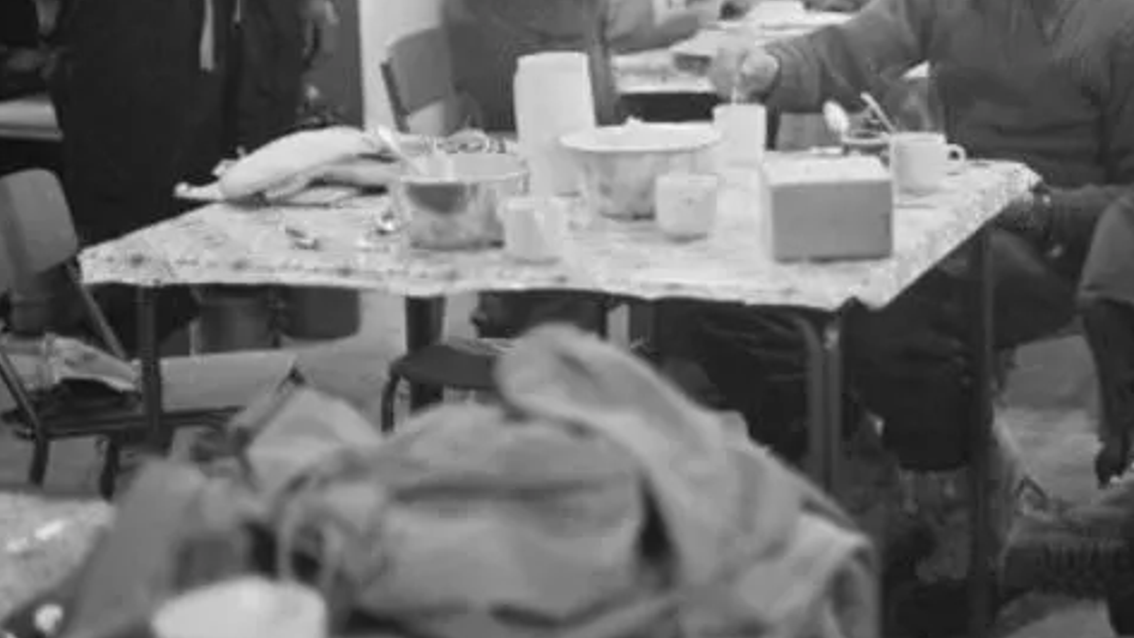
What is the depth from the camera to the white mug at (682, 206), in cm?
398.0
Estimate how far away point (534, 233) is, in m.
3.91
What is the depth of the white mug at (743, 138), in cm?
450.4
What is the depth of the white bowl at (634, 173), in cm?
414.1
